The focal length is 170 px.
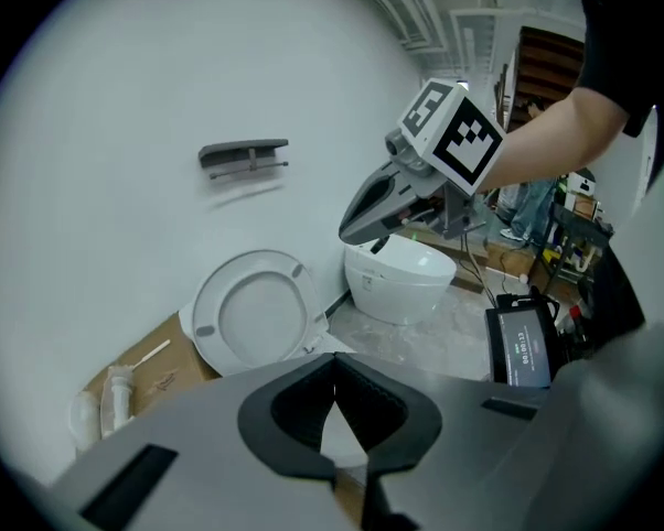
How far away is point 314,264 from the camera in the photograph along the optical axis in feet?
3.09

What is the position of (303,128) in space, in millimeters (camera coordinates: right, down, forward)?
(-128, -618, 625)

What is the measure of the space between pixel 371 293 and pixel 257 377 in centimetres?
99.3

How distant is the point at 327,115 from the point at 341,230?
34.49 inches

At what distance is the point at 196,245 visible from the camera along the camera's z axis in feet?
1.52

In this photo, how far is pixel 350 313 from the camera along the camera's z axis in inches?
48.16

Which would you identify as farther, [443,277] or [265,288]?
[443,277]

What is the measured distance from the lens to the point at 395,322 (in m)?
1.07

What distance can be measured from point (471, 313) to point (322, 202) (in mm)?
1343

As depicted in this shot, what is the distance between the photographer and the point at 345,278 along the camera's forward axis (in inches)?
49.33

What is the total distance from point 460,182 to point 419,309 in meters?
1.01

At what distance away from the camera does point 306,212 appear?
79.0cm

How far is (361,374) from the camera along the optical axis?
0.261ft

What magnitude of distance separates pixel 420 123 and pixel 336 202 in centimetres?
88.6

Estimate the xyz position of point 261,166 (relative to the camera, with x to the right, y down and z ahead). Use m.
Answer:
(-0.236, -0.334, 0.496)

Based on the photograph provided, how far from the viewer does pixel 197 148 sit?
0.37 metres

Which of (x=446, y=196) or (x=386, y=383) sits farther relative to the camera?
(x=446, y=196)

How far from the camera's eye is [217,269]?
12.44 inches

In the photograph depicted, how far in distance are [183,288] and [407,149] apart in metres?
0.68

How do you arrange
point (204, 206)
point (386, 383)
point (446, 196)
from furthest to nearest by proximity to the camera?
point (204, 206) > point (446, 196) > point (386, 383)

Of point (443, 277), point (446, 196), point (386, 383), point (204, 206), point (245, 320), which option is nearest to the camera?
point (386, 383)

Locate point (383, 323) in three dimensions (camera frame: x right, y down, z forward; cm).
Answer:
(36.2, 41.0, 111.2)

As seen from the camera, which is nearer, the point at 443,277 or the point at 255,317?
the point at 255,317
